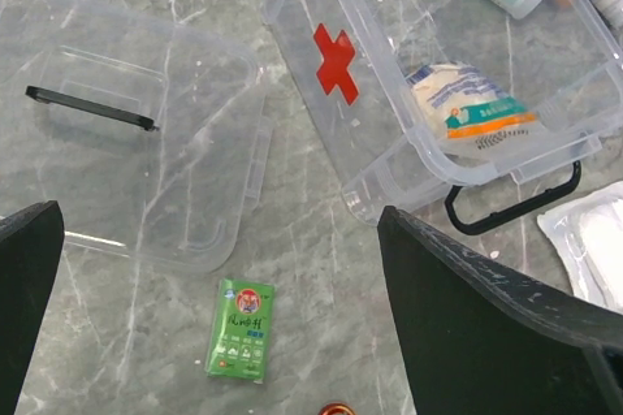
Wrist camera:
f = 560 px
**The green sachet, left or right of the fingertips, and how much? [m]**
right by 0.008 meters

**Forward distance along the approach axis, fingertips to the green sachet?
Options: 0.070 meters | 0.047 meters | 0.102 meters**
0.070 meters

